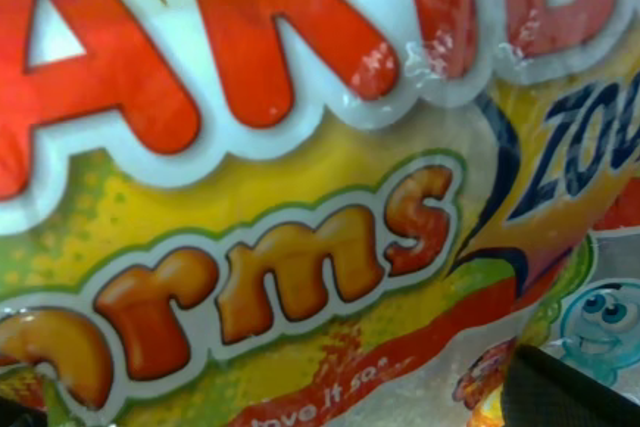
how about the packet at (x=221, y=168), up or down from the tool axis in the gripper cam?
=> Up
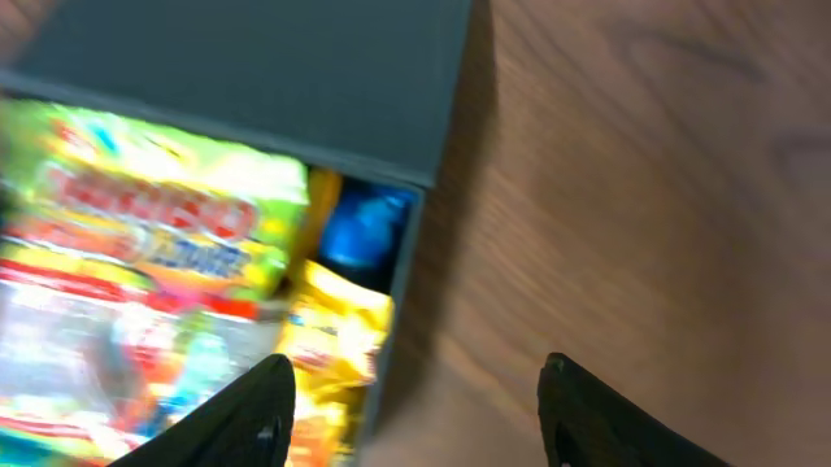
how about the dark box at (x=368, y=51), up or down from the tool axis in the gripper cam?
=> Up
